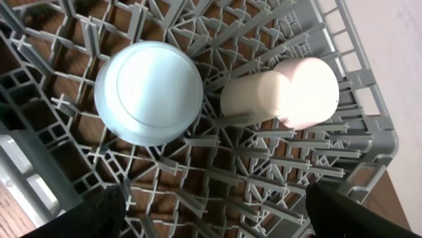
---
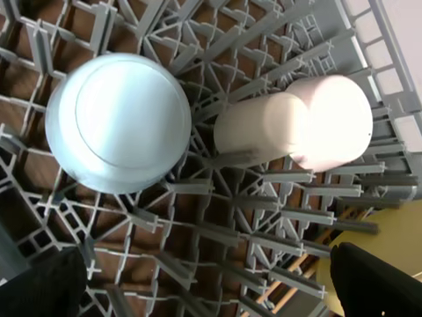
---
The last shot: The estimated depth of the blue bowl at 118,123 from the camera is 20.2 centimeters.
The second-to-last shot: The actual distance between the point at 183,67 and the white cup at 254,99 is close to 9.7 centimeters.
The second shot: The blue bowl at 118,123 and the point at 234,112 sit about 13.5 centimeters from each other.
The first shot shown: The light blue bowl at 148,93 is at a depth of 20.5 centimeters.
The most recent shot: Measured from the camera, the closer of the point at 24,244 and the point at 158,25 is the point at 24,244.
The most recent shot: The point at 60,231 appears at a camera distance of 26.1 centimeters.
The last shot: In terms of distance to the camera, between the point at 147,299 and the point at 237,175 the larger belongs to the point at 237,175.
